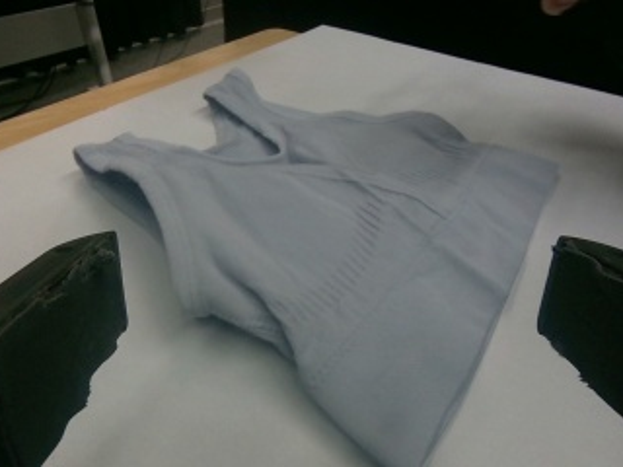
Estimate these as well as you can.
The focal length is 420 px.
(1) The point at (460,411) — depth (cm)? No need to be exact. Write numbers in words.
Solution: Twenty-one centimetres
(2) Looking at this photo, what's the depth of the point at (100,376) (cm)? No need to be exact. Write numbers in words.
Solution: Twenty-one centimetres
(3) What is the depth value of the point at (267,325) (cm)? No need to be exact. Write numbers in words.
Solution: Twenty-one centimetres
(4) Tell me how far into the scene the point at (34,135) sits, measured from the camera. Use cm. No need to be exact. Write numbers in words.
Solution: Forty-two centimetres
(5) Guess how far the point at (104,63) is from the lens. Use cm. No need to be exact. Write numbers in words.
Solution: One hundred sixty-three centimetres
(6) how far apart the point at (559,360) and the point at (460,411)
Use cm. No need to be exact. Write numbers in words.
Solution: Seven centimetres
